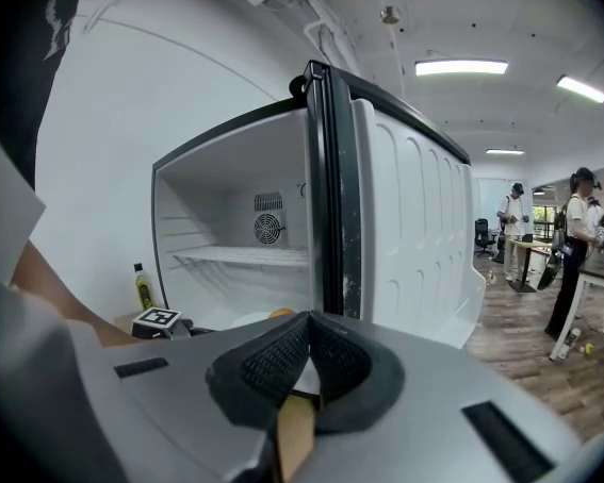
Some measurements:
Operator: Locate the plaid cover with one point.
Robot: I can't see the plaid cover here.
Operator: What distance separates the open door from the camera?
Robot: about 0.11 metres
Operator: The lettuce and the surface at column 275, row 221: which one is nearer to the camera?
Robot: No lettuce in view, so I can't say.
